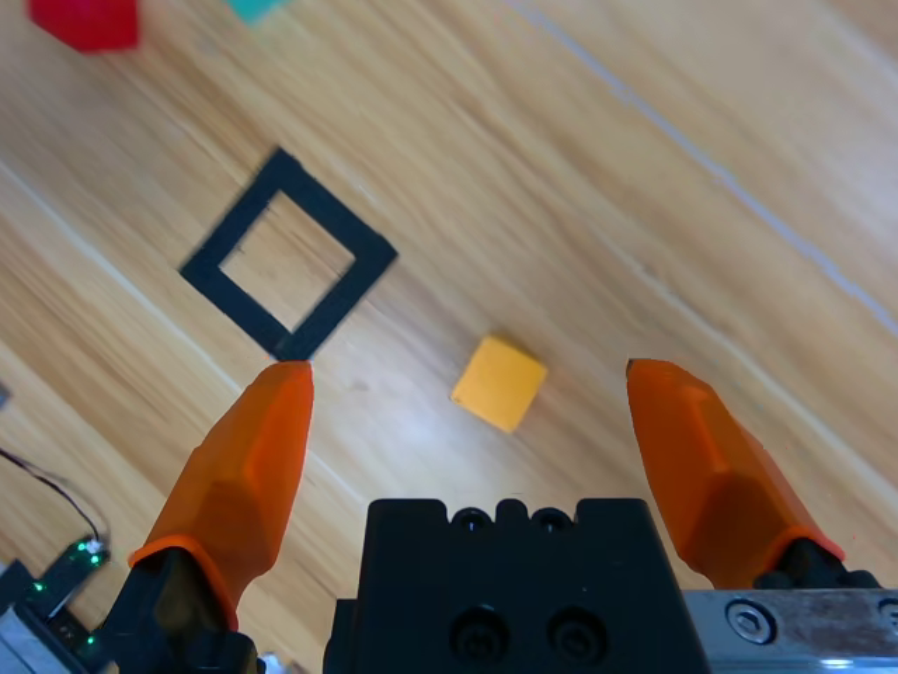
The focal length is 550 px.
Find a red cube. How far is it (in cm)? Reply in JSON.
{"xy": [86, 24], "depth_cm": 31.5}
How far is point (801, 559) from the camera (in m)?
0.087
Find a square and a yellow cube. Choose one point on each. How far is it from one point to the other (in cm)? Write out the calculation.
Square: at (282, 174), depth: about 33.9 cm
Yellow cube: at (497, 386), depth: about 31.0 cm
Difference in the image plane: about 18.3 cm
Depth difference = 33.9 - 31.0 = 2.9 cm
Straight-line distance = sqrt(difference in the image plane^2 + depth difference^2) = sqrt(18.3^2 + 2.9^2) = 18.5 cm
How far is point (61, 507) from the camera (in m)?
0.369
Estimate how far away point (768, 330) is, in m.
0.312
